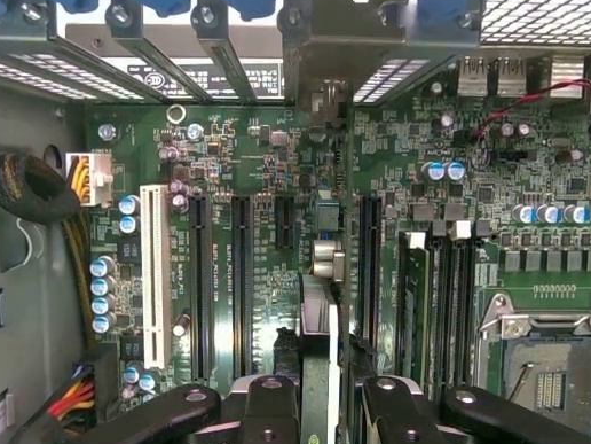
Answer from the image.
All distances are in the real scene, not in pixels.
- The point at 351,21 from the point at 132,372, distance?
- 19.1 cm
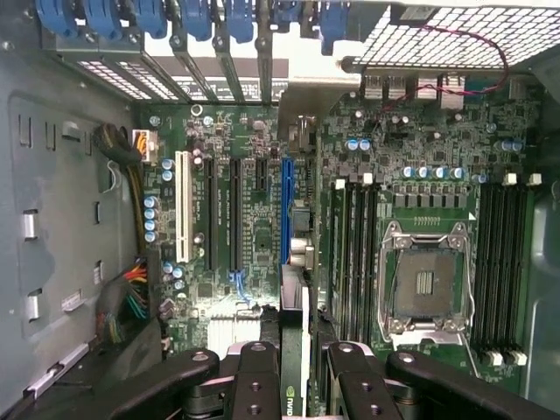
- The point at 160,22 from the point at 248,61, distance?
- 4.8 cm
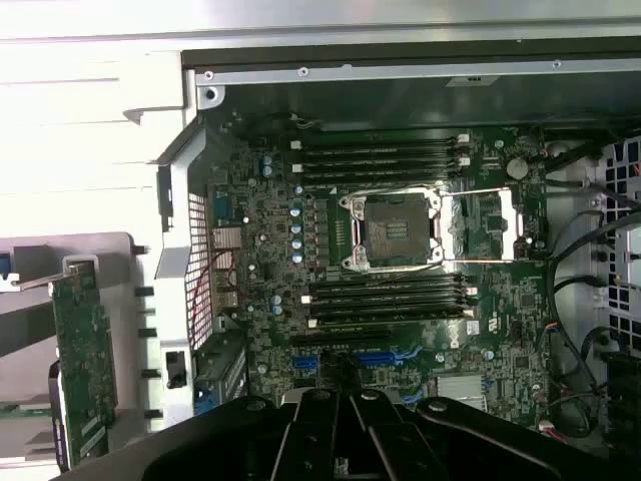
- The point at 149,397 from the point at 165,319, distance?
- 21.9 cm
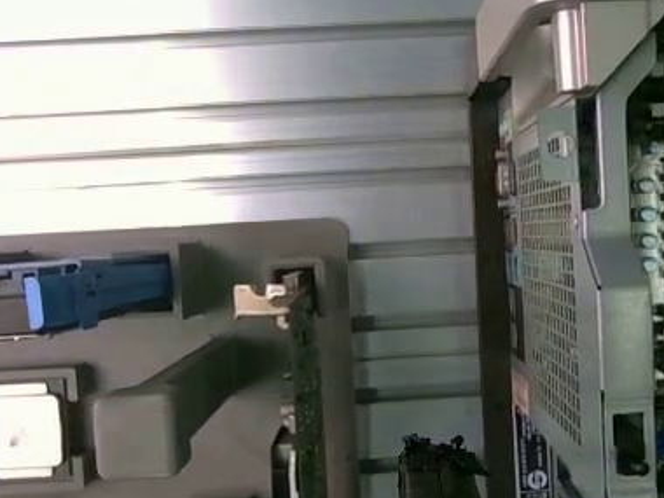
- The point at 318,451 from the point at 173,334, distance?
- 10.5 cm
